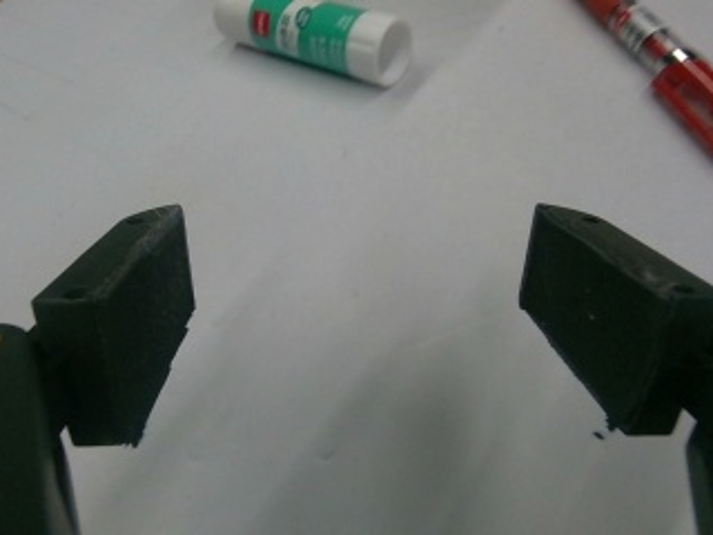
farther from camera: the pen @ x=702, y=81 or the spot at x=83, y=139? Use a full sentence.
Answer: Between the pen @ x=702, y=81 and the spot at x=83, y=139, the greater distance from the camera belongs to the spot at x=83, y=139.
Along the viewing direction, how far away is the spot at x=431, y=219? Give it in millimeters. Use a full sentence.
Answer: The z-distance from the camera to the spot at x=431, y=219 is 158 millimeters.
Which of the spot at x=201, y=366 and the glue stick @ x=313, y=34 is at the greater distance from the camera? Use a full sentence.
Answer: Measured from the camera, the farther of the spot at x=201, y=366 and the glue stick @ x=313, y=34 is the glue stick @ x=313, y=34.
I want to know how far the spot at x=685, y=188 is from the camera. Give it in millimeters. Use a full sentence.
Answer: The image puts the spot at x=685, y=188 at a depth of 148 millimeters.
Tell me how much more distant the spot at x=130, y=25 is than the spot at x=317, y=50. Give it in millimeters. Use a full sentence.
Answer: Subtracting the depth of the spot at x=317, y=50 from that of the spot at x=130, y=25 gives 78 millimeters.
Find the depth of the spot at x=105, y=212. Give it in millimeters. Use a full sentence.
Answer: Along the camera's viewing axis, the spot at x=105, y=212 is 189 millimeters out.
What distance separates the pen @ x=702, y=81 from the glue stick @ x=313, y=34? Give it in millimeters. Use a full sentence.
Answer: The real-world distance between the pen @ x=702, y=81 and the glue stick @ x=313, y=34 is approximately 136 millimeters.
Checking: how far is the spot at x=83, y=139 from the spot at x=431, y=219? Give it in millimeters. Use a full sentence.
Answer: A string stretched from the spot at x=83, y=139 to the spot at x=431, y=219 would measure 170 millimeters.
